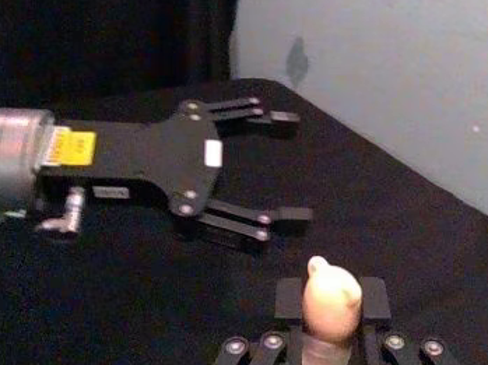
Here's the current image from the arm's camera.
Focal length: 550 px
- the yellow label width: 24 mm.
